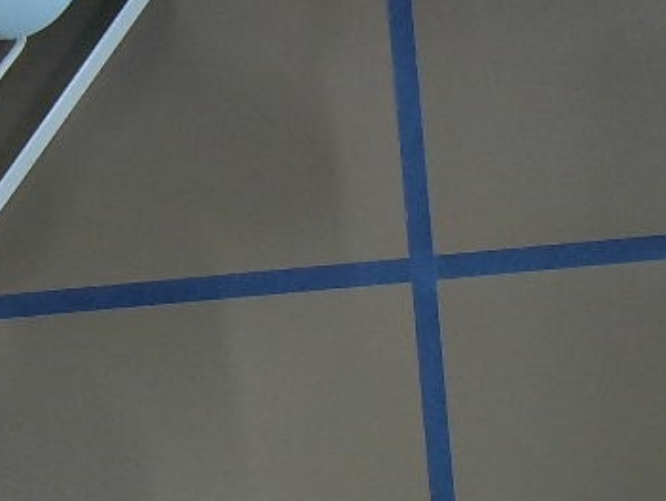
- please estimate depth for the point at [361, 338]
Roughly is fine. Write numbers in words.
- thirty-six centimetres
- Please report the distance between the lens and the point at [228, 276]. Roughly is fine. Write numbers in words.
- thirty-six centimetres
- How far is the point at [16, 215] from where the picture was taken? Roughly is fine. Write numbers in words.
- thirty-six centimetres
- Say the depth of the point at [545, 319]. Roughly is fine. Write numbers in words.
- thirty-six centimetres
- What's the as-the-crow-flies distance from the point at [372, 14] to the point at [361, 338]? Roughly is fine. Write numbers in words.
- thirteen centimetres
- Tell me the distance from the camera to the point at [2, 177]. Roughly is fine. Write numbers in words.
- thirty-six centimetres
